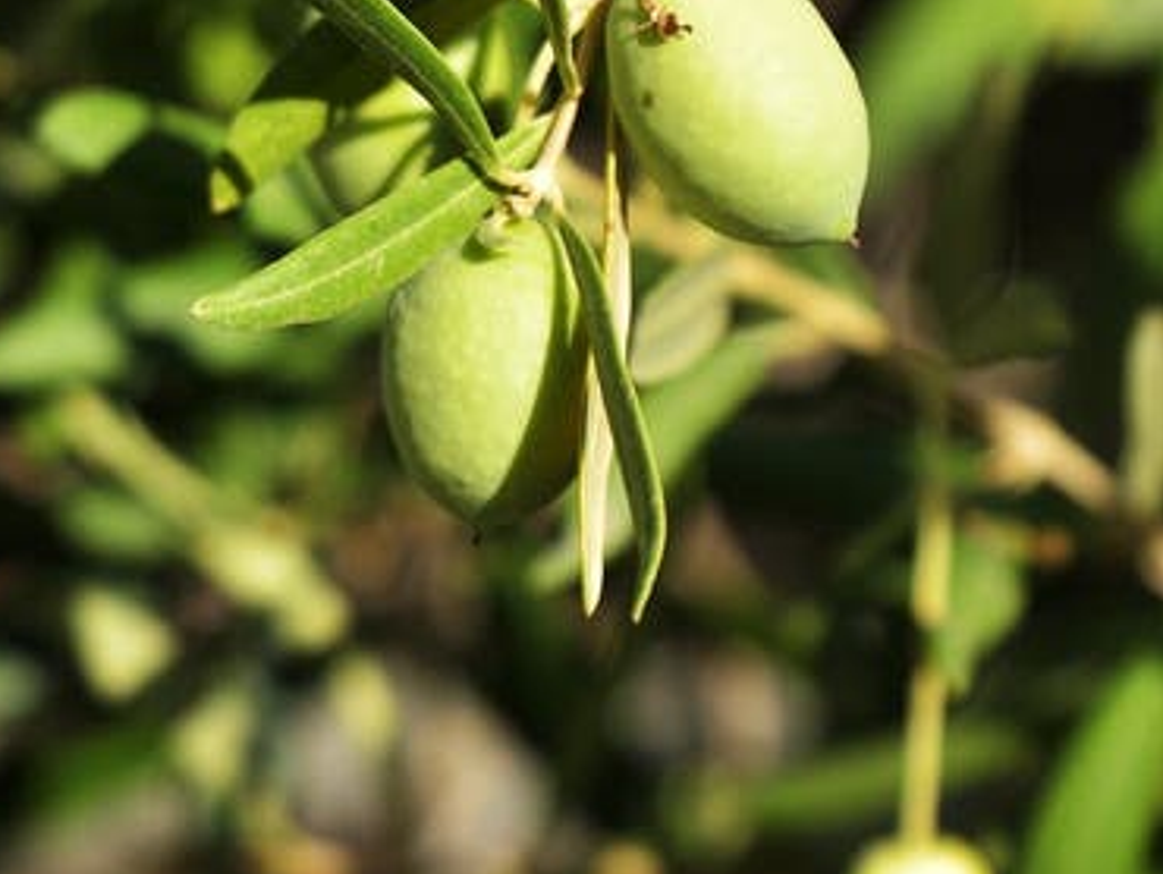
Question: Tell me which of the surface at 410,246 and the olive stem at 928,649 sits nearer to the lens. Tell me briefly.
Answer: The surface at 410,246, it seems.

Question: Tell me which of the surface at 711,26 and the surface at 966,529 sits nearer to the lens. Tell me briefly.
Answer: The surface at 711,26, it seems.

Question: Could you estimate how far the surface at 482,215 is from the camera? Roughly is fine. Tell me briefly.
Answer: Roughly 30 cm.

